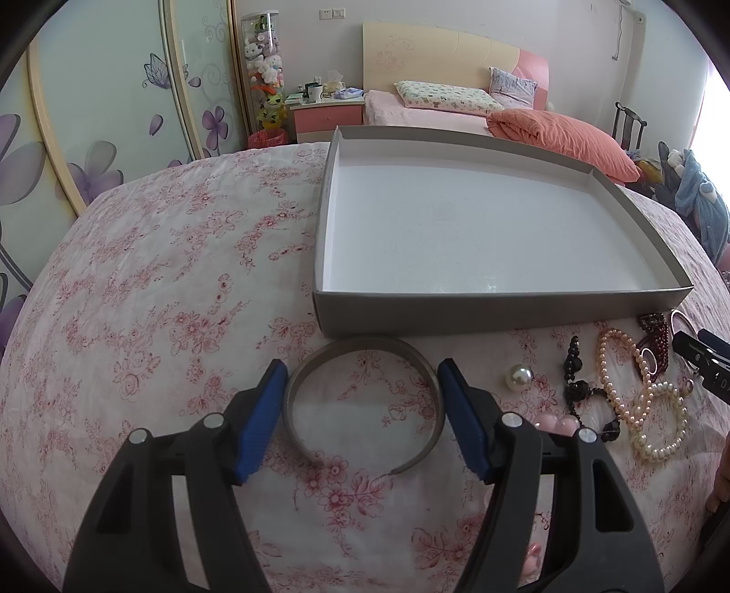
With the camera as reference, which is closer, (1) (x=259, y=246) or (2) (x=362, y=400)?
(2) (x=362, y=400)

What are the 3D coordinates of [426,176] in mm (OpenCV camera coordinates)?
(56, -108, 230)

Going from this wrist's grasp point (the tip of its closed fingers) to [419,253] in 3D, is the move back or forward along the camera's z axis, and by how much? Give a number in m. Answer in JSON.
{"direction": "forward", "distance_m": 0.038}

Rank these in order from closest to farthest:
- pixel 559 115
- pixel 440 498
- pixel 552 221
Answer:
pixel 440 498 < pixel 552 221 < pixel 559 115

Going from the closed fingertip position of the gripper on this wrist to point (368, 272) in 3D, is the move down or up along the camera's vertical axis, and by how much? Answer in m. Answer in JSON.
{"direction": "up", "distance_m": 0.049}

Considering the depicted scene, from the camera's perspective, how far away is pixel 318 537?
7.8cm

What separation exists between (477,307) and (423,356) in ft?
0.113

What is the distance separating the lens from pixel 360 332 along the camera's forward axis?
12.9cm

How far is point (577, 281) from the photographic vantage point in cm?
15.8

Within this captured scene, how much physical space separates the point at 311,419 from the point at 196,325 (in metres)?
0.085

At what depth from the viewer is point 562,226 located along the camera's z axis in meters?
0.196

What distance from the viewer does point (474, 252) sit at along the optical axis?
0.563 ft

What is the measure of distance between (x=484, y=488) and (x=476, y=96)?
199.4cm

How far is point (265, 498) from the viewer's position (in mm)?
87

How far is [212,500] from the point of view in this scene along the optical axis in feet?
0.145

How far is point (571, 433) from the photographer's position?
96 mm

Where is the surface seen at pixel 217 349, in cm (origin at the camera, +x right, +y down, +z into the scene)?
(-7.6, 2.7, 12.9)

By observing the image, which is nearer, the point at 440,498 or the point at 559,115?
the point at 440,498

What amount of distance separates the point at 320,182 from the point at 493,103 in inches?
69.32

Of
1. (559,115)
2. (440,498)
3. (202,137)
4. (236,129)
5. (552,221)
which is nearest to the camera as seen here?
(440,498)

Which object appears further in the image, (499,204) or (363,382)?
(499,204)

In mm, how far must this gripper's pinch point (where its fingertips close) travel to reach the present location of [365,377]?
7

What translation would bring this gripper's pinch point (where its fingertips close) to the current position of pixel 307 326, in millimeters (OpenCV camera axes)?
(-28, -20, 9)

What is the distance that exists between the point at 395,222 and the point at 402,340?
0.305 feet

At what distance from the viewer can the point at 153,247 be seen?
182 mm

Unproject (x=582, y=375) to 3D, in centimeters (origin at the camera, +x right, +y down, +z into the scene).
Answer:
(12.3, 4.4, 11.7)

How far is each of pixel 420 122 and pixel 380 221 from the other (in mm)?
1316
